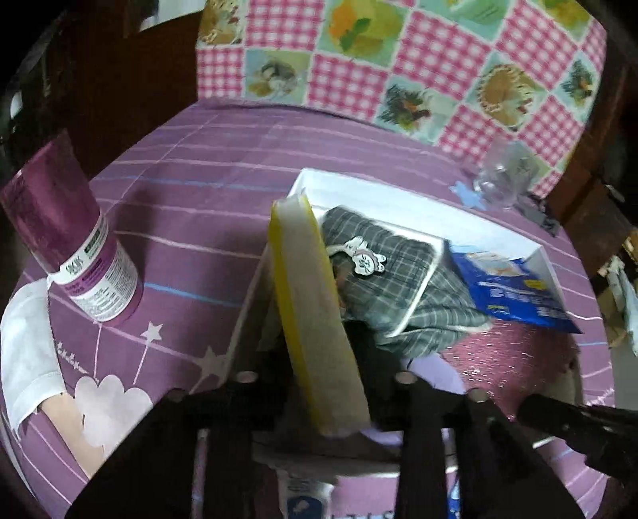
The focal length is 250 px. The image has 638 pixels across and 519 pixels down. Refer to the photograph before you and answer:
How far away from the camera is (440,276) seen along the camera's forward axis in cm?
13.2

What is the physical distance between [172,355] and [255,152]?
0.817 ft

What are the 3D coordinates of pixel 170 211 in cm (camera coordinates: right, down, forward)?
(-14.6, -5.3, 19.5)

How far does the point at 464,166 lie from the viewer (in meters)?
0.356

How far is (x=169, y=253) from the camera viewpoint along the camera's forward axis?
168 mm

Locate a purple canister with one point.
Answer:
(75, 248)

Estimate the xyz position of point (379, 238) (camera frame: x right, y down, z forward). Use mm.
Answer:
(32, -17, 138)

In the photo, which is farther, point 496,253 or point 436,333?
point 496,253

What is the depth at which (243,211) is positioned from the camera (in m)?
0.205

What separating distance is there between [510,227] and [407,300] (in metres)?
0.277

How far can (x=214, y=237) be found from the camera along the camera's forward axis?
0.184 meters

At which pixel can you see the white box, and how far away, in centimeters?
(382, 196), 19.1 centimeters

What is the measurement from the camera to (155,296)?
0.144 metres

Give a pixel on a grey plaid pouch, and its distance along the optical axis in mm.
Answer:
(398,279), 123 mm

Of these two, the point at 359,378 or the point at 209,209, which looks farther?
the point at 209,209

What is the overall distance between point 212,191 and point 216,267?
0.323 feet

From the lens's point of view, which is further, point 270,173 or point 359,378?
point 270,173

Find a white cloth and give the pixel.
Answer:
[24, 343]

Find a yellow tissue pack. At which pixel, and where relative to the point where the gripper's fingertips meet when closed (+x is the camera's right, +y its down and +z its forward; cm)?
[319, 319], offset (-0.2, -1.7, -4.7)

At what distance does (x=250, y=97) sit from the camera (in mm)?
362

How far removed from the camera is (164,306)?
0.141 meters

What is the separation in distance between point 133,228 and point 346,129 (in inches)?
13.13
